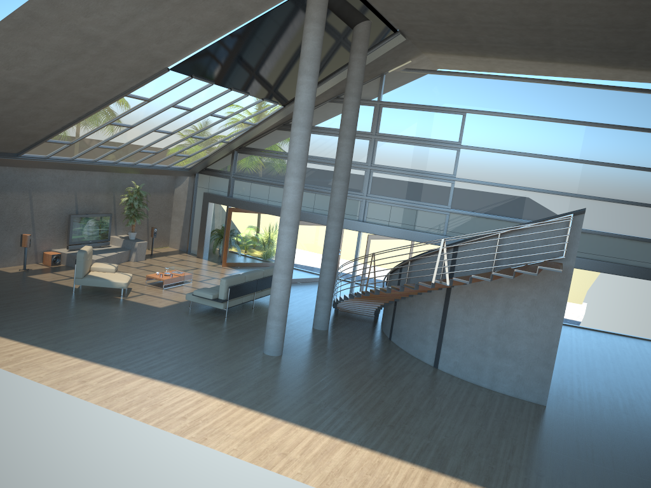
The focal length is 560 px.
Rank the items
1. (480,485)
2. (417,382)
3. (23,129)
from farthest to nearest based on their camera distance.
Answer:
(23,129)
(417,382)
(480,485)

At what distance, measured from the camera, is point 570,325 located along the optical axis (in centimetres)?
1692

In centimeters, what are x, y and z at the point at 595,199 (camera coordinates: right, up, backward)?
(703, 117, -1469)

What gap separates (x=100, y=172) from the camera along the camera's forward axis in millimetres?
17132

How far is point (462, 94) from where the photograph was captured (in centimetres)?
1537

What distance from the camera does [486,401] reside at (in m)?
10.1

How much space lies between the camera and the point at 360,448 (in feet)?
25.5

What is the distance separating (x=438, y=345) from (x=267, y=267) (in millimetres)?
5237

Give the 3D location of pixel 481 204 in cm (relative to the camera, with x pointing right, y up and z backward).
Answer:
(428, 107, -1546)

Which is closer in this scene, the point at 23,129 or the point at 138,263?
the point at 23,129

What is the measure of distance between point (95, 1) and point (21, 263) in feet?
30.3

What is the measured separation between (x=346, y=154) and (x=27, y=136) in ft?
23.1

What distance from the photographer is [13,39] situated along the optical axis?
28.6 ft

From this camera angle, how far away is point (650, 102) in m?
14.2

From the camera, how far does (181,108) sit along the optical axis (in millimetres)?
13490

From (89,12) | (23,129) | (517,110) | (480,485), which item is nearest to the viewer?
(480,485)

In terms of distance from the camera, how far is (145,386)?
8.81 metres

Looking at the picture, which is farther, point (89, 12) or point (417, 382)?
point (417, 382)

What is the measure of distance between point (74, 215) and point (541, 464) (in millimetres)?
13540

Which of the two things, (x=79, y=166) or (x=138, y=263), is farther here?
(x=138, y=263)

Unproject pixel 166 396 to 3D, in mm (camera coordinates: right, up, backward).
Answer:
(-2408, -2312, -8560)

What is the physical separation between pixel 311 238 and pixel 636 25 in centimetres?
1030

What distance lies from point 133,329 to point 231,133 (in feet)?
24.5
